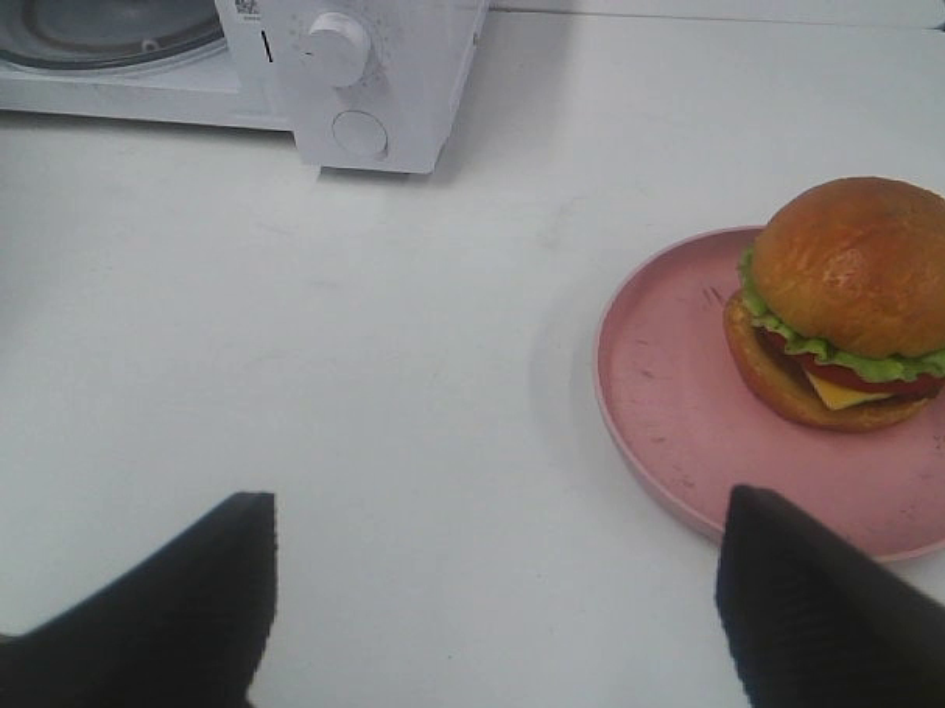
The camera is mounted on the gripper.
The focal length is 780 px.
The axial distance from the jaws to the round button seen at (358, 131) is 0.409 meters.
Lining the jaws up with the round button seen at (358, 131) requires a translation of 0.080 meters left and 0.022 meters up.
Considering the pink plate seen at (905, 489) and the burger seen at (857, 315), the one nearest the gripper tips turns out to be the burger.
